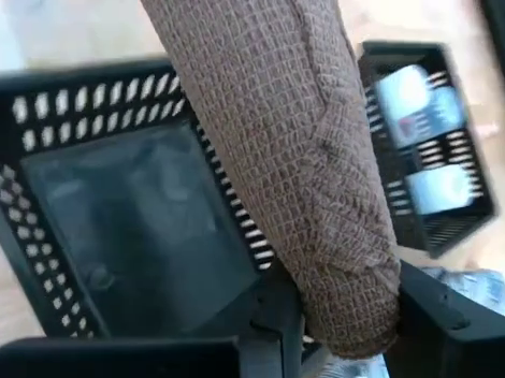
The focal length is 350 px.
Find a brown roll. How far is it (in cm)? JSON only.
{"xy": [261, 54], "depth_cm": 7.0}
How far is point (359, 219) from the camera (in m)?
0.074
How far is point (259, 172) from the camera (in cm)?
7.4
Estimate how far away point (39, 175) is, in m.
0.157
